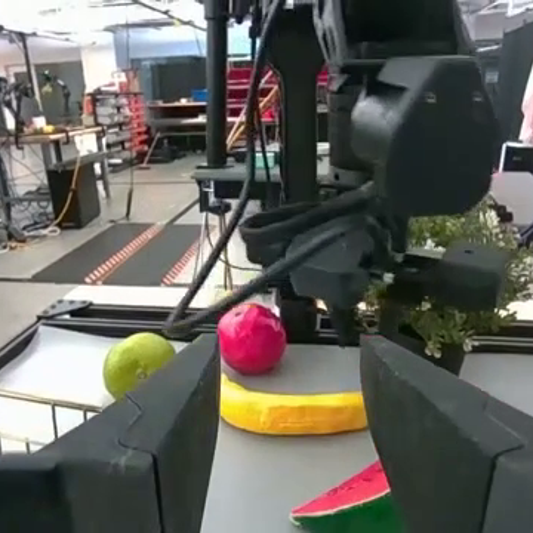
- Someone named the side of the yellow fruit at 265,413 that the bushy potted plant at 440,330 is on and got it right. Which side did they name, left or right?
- right
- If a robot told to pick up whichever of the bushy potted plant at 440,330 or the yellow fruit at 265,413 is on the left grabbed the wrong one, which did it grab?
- the bushy potted plant
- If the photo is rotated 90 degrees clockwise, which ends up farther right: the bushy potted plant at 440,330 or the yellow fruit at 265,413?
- the bushy potted plant
